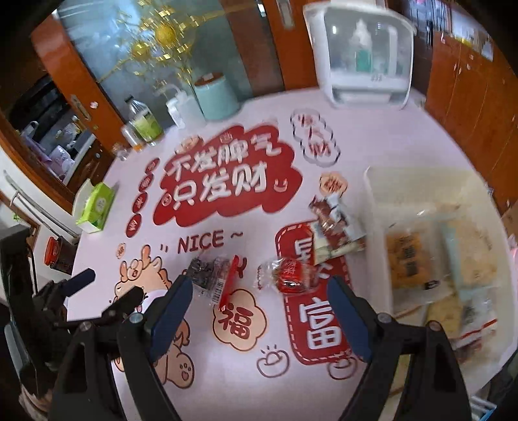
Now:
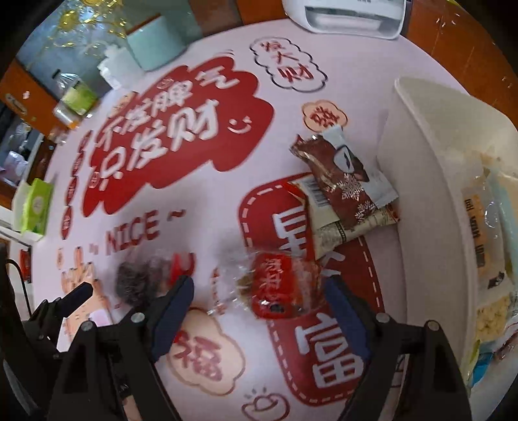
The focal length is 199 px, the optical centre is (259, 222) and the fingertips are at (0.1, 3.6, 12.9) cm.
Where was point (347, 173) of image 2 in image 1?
[336, 222]
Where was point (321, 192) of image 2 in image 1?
[321, 230]
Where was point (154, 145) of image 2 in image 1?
[221, 187]
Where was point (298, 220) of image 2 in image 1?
[308, 246]
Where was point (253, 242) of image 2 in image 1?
[281, 254]
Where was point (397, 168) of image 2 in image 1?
[365, 219]
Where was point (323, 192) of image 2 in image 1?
[322, 231]
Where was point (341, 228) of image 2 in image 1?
[329, 249]
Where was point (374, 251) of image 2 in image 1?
[350, 265]
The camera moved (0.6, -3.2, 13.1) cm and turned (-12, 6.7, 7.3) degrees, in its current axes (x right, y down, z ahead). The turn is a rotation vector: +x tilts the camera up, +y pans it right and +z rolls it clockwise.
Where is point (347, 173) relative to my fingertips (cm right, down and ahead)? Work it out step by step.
In image 1: (336, 222)
Lens distortion: small
With the camera's turn undone = (336, 222) rotated by (12, -6.7, -7.3) degrees = (309, 172)
Parallax in x = 309 − 347 = -38 px
Pixels from centre = 309 − 259 = 50 px
Depth = (focal length × move right − pixels from centre × move ahead) / parallax = (199 × 0.6 − 50 × 13.1) / (-38) = (119.4 − 655) / (-38) = -535.6 / (-38) = 14.1 cm
Right of the camera ≈ 6.9 cm
Down from the camera ≈ -3.9 cm
Offset = (right, down, depth) − fingertips = (6.9, -3.9, 14.1) − (0.1, 3.6, 12.9) = (6.8, -7.5, 1.2) cm
Would closing now pinch that exact spot? no
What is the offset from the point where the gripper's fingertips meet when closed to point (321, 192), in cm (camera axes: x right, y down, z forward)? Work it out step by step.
In image 1: (321, 230)
Lens distortion: small
With the camera's turn undone = (321, 230) rotated by (12, -6.7, -7.3) degrees = (295, 182)
Parallax in x = 295 − 321 = -26 px
Pixels from centre = 295 − 259 = 36 px
Depth = (focal length × move right − pixels from centre × move ahead) / parallax = (199 × 0.6 − 36 × 13.1) / (-26) = (119.4 − 471.6) / (-26) = -352.2 / (-26) = 13.5 cm
Right of the camera ≈ 4.5 cm
Down from the camera ≈ -2.2 cm
Offset = (right, down, depth) − fingertips = (4.5, -2.2, 13.5) − (0.1, 3.6, 12.9) = (4.4, -5.8, 0.6) cm
Would closing now pinch that exact spot? no
